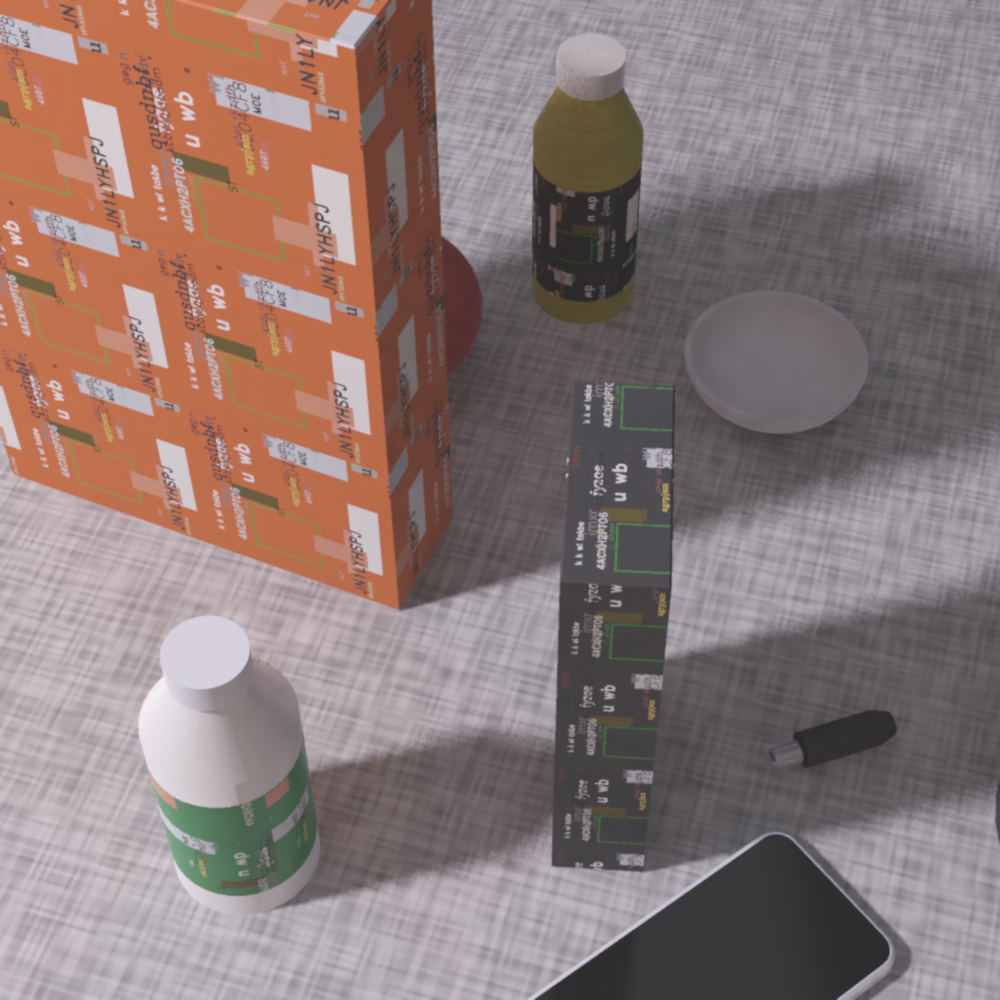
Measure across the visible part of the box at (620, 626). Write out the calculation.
Physical size ≈ 3.5 cm
Edges: (558, 624), (667, 629)
Size in pixels = √((667 - 558)² + (629 - 624)²) = 109 px
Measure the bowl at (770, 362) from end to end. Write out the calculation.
Physical size ≈ 8.2 cm
Edges: (686, 362), (868, 362)
Size in pixels = 868 - 686 = 182 px
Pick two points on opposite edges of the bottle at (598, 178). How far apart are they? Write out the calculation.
Physical size ≈ 4.8 cm
Edges: (533, 178), (640, 179)
Size in pixels = √((640 - 533)² + (179 - 178)²) = 107 px
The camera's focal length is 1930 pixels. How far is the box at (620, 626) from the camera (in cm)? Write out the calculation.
Distance from the camera = focal length · physical size / size in pixels = 1930 · 3.5 / 109 = 62.0 cm
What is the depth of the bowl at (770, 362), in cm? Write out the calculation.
Distance from the camera = focal length · physical size / size in pixels = 1930 · 8.2 / 182 = 87.0 cm
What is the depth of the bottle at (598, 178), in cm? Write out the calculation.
Distance from the camera = focal length · physical size / size in pixels = 1930 · 4.8 / 107 = 86.6 cm
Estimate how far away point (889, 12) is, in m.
1.082
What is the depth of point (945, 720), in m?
0.782
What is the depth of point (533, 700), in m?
0.789
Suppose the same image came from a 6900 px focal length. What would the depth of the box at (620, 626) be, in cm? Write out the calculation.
Distance from the camera = focal length · physical size / size in pixels = 6900 · 3.5 / 109 = 221.6 cm
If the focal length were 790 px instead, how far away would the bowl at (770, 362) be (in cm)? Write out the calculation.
Distance from the camera = focal length · physical size / size in pixels = 790 · 8.2 / 182 = 35.6 cm
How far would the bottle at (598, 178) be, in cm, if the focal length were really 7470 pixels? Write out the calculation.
Distance from the camera = focal length · physical size / size in pixels = 7470 · 4.8 / 107 = 335.1 cm
